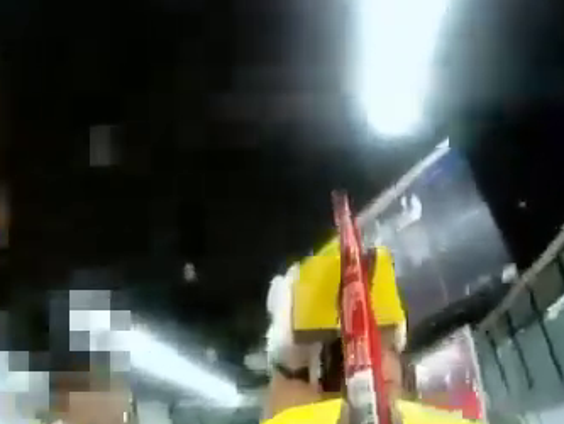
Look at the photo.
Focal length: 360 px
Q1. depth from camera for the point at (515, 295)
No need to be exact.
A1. 4.1 meters.

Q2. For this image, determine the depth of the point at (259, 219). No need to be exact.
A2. 2.8 meters.

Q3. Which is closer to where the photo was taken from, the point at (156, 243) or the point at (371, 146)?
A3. The point at (371, 146).

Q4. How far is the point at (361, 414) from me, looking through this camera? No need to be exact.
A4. 0.1 meters.

